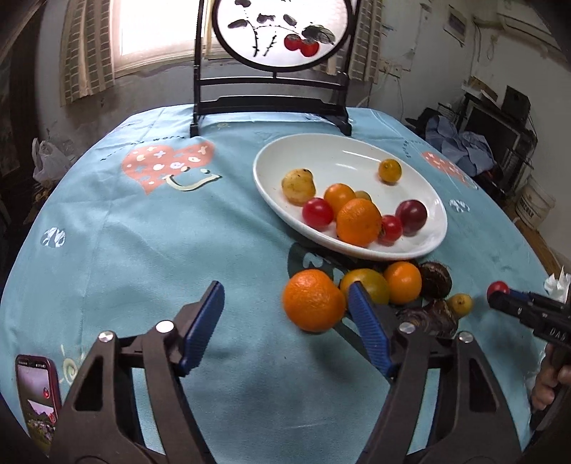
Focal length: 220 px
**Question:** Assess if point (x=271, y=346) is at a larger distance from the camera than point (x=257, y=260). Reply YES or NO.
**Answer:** NO

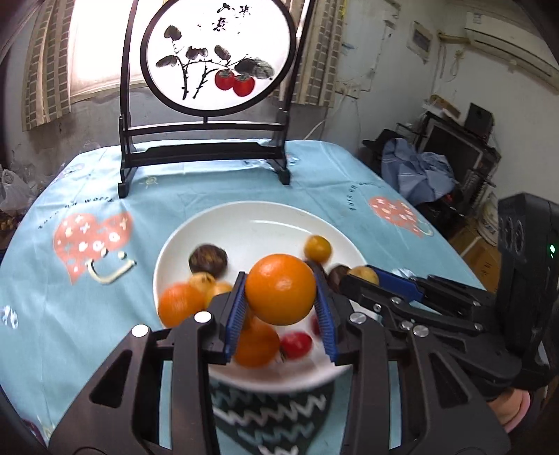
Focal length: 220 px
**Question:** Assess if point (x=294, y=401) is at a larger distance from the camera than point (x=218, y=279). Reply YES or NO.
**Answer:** NO

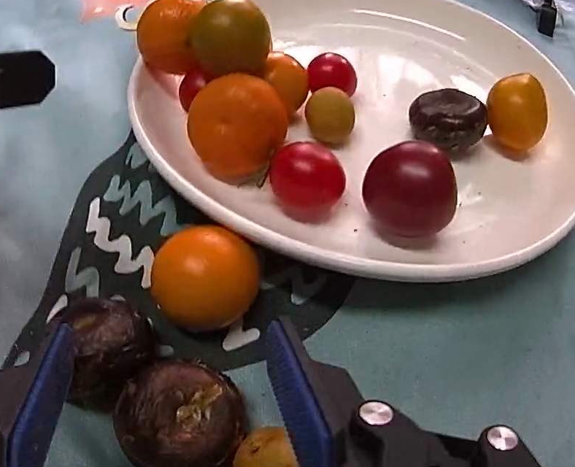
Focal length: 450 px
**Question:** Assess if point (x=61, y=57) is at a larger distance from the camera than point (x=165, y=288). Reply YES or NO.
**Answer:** YES

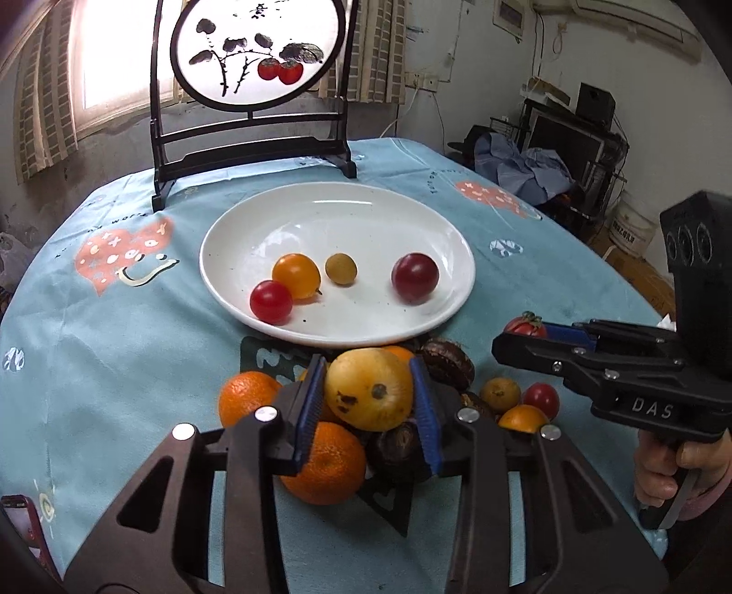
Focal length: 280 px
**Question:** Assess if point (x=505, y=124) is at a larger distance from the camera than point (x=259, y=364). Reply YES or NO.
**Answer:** YES

